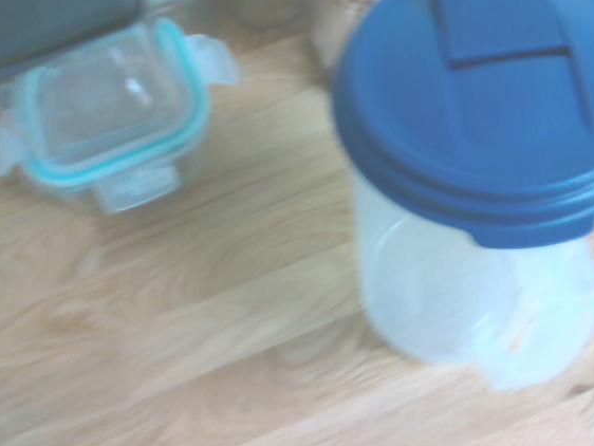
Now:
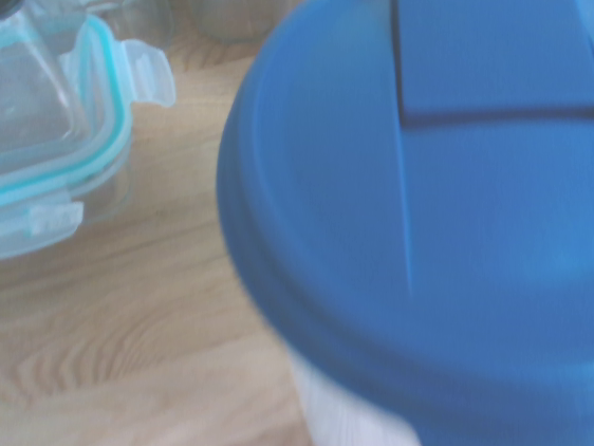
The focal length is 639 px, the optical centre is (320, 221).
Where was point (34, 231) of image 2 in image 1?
[140, 190]
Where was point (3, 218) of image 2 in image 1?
[119, 179]
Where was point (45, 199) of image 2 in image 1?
[149, 162]
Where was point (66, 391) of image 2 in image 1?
[177, 308]
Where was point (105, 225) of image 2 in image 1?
[186, 184]
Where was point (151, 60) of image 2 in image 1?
[214, 49]
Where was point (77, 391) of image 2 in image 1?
[187, 307]
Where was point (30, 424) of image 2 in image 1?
[155, 333]
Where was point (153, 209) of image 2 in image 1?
[223, 168]
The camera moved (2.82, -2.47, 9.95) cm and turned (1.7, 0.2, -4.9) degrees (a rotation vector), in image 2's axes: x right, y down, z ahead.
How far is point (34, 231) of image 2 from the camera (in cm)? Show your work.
In image 1: (140, 190)
Lens distortion: small
With the camera's turn undone = (140, 190) rotated by (-1.7, -0.2, 4.9) degrees = (140, 194)
Shift in x = 140 − 34 = 106 px
Pixels from centre = 140 − 320 = -180 px
Depth = (focal length × move right − pixels from centre × move ahead) ÷ shift = (639 × 2.82 − (-180) × 9.95) ÷ 106 = (1801.98 − (-1791)) ÷ 106 = 3592.98 ÷ 106 = 33.9 cm
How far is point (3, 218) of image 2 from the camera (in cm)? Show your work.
In image 1: (119, 179)
Lens distortion: small
With the camera's turn undone = (119, 179) rotated by (-1.7, -0.2, 4.9) degrees = (120, 181)
Shift in x = 120 − 3 = 117 px
Pixels from centre = 120 − 320 = -200 px
Depth = (focal length × move right − pixels from centre × move ahead) ÷ shift = (639 × 2.82 − (-200) × 9.95) ÷ 117 = (1801.98 − (-1990)) ÷ 117 = 3791.98 ÷ 117 = 32.4 cm
